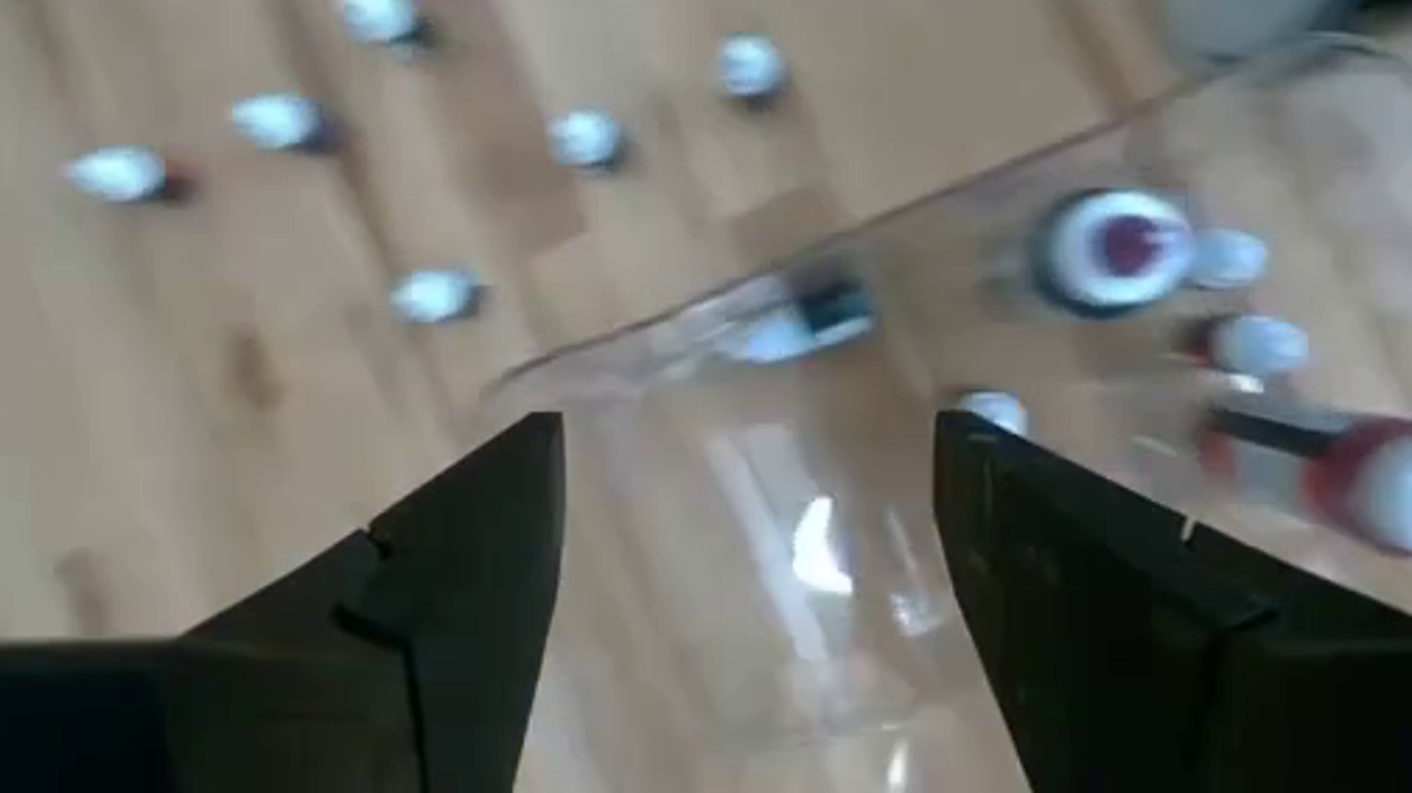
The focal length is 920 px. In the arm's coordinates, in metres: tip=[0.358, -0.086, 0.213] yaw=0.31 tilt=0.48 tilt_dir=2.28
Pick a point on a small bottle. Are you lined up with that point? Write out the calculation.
Small bottle: pixel (1376, 474)
Going straight down, the gripper lands at: (830, 393)
Gap right in the picture ≈ 0.134 m
Gap up in the picture ≈ -0.016 m
Picture right, in the arm's axes = (cos(yaw), sin(yaw)) = (cos(0.31), sin(0.31)) = (0.952, 0.305)
Picture up, in the arm's axes = (-sin(yaw), cos(yaw)) = (-0.305, 0.952)
Move = gap right * picture right + gap up * picture up = 0.134 * (0.952, 0.305) + (-0.016) * (-0.305, 0.952) = (0.132, 0.026) m
New position = tip + move = (0.358, -0.086) + (0.132, 0.026) = (0.490, -0.060) m
Length of the move = sqrt(0.132^2 + 0.026^2) = 0.135 m
Lined up (within 0.02 m)? 0.135 >= 0.02, so no
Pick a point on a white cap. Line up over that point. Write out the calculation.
White cap: pixel (119, 175)
Going straight down, the gripper lands at: (830, 393)
Gap right in the picture ≈ -0.256 m
Gap up in the picture ≈ 0.078 m
Picture right, in the arm's axes = (cos(yaw), sin(yaw)) = (cos(0.31), sin(0.31)) = (0.952, 0.305)
Picture up, in the arm's axes = (-sin(yaw), cos(yaw)) = (-0.305, 0.952)
Move = gap right * picture right + gap up * picture up = -0.256 * (0.952, 0.305) + 0.078 * (-0.305, 0.952) = (-0.268, -0.004) m
New position = tip + move = (0.358, -0.086) + (-0.268, -0.004) = (0.090, -0.090) m
Length of the move = sqrt((-0.268)^2 + (-0.004)^2) = 0.268 m
Lined up already (within 0.02 m)? 0.268 >= 0.02, so no
